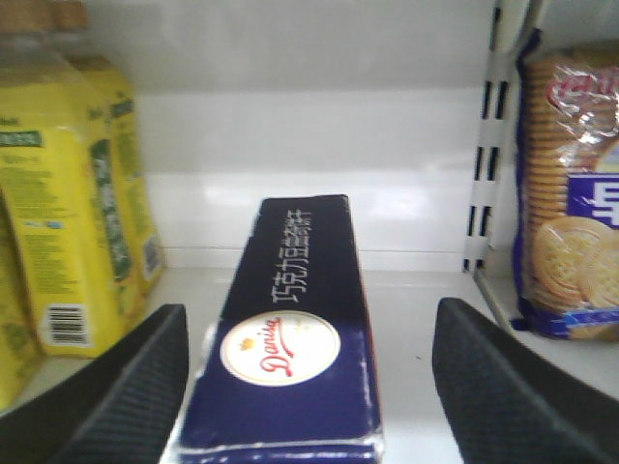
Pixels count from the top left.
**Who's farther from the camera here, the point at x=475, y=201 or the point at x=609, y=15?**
the point at x=475, y=201

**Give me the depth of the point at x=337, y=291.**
approx. 150 mm

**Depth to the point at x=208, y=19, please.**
approx. 348 mm

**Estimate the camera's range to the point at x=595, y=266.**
approx. 294 mm

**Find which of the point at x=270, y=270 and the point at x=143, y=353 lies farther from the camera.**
the point at x=270, y=270

